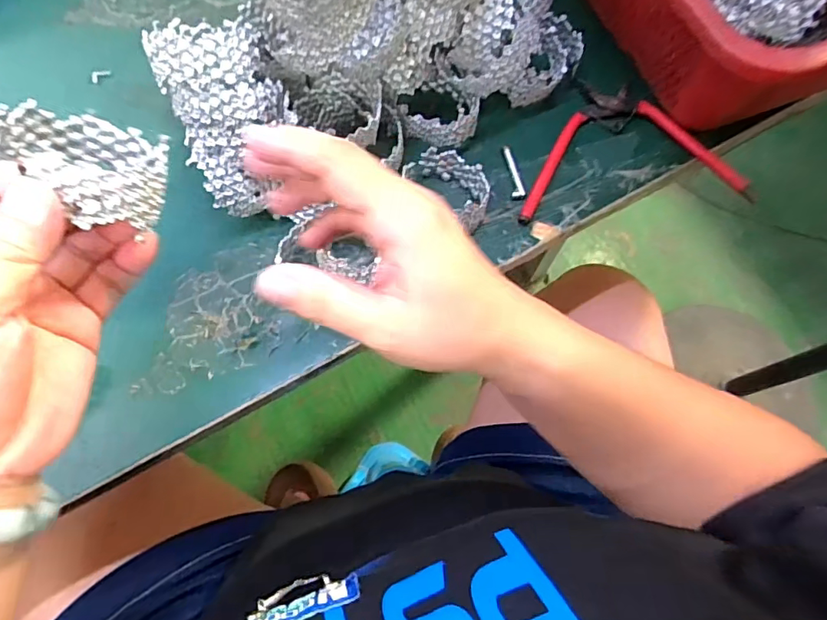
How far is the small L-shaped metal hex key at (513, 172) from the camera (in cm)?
37.3
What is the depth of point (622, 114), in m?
0.37
